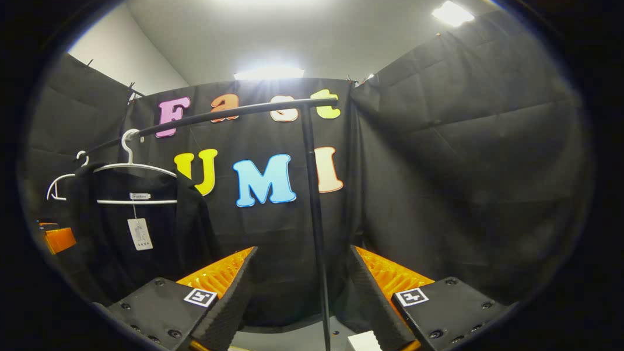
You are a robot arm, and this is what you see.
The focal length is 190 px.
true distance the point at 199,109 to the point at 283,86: 0.65 metres
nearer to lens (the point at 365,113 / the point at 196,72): the point at 365,113
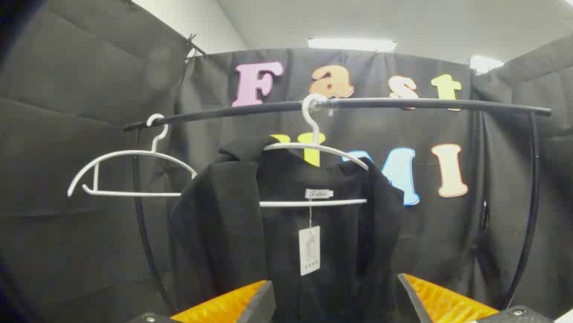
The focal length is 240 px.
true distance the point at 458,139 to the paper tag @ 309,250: 1.23 metres
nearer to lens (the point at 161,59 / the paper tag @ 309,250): the paper tag @ 309,250
